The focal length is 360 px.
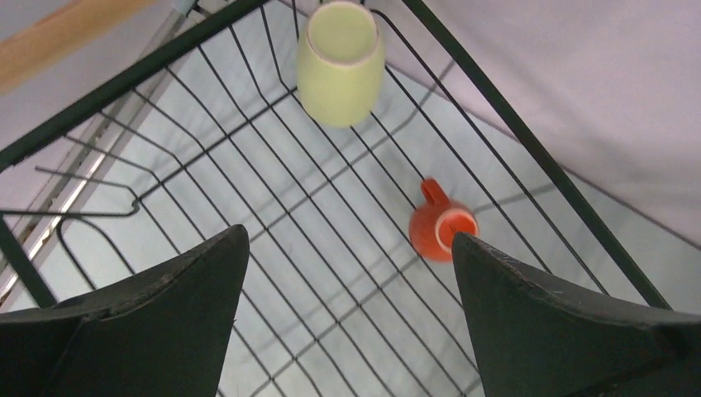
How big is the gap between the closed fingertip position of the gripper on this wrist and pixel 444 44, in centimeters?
17.8

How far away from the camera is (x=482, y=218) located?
15.25 inches

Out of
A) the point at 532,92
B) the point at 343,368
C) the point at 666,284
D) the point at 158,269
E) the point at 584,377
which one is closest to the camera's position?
the point at 584,377

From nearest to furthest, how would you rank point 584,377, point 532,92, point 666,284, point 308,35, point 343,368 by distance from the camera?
point 584,377 < point 308,35 < point 532,92 < point 343,368 < point 666,284

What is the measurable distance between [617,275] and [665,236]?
76 millimetres

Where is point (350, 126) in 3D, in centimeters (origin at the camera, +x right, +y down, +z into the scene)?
(-0.3, -7.9, 38.6)

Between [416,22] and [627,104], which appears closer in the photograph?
[627,104]

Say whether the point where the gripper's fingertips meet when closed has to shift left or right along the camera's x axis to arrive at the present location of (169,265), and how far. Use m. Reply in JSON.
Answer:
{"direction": "left", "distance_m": 0.052}

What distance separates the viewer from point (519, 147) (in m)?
0.40

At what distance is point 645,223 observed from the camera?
405 mm

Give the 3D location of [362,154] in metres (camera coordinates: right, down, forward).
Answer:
(0.011, -0.050, 0.386)

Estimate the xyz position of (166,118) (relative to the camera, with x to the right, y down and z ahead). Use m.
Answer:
(-0.198, -0.087, 0.376)

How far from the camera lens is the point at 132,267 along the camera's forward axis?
14.03 inches

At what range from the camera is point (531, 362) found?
3.31 inches

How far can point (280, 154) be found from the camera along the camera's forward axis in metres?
0.38

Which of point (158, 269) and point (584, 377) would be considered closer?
point (584, 377)

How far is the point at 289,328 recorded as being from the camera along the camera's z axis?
36.0 cm

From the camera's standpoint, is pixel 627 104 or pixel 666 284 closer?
pixel 627 104

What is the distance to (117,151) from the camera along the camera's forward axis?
1.209 feet

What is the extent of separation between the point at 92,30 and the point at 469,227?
29.1cm

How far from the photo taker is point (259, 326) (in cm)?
35.8

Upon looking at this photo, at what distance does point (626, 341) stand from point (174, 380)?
0.10 m

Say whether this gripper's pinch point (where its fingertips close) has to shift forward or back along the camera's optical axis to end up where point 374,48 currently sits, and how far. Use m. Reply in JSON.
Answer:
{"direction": "forward", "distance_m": 0.115}

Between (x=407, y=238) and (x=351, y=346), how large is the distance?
12.4 centimetres

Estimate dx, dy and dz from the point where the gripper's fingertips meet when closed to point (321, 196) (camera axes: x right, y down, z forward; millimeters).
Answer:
(-32, -22, 227)

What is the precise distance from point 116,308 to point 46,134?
0.21 metres

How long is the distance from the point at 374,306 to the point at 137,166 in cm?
28.2
